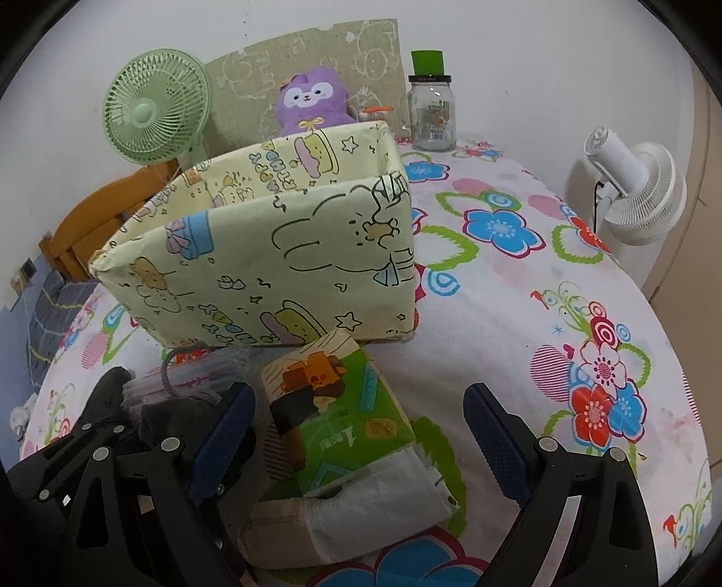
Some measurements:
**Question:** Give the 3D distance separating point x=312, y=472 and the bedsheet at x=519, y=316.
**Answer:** approx 153 mm

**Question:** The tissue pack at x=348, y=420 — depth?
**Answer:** 112 mm.

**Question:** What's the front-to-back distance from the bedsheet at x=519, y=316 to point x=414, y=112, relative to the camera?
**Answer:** Estimated 209 mm.

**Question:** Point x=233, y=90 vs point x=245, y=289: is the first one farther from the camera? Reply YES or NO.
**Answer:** YES.

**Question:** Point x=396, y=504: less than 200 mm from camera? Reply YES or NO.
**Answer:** YES.

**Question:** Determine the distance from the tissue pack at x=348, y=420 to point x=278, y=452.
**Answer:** Roughly 49 mm.

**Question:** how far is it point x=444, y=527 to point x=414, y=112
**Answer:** Best guess: 509 mm.

